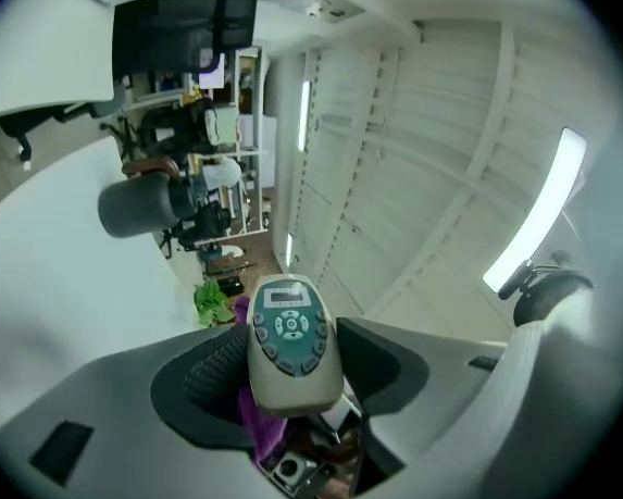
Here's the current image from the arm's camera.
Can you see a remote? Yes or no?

Yes.

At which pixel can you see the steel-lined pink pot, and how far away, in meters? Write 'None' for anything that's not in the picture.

None

